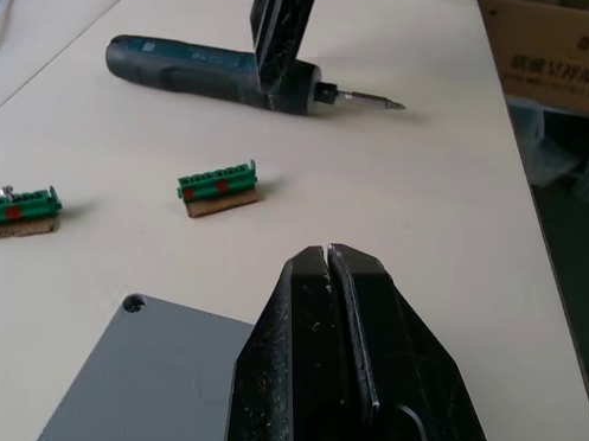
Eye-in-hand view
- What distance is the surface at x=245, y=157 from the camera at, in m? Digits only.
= 0.323
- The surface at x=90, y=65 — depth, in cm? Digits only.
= 40.3
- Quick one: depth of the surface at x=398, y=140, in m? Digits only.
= 0.347
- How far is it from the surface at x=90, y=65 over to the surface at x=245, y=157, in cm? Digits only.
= 19.0
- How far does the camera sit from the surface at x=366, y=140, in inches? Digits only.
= 13.5
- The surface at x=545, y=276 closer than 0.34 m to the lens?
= Yes
